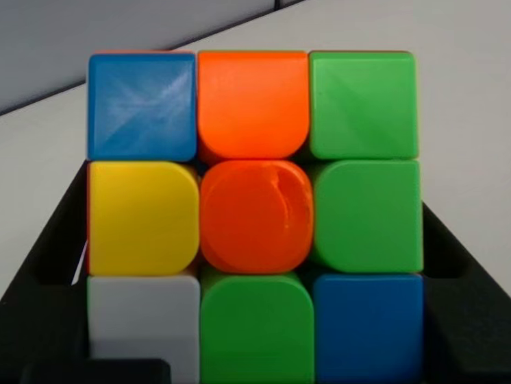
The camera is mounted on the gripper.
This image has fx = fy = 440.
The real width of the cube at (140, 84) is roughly 1.9 centimetres.
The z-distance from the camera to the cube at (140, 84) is 7.7 centimetres.
